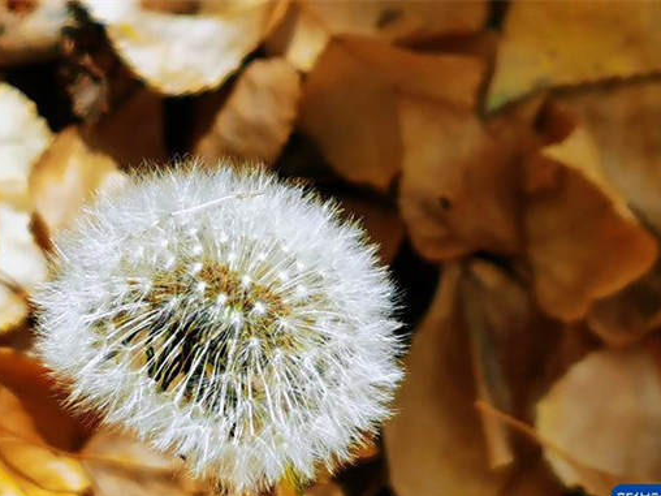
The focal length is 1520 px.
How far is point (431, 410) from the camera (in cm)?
21.1
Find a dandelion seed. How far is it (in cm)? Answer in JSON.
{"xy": [224, 323], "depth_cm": 17.7}
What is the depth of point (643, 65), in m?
0.213
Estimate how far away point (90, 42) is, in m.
0.208
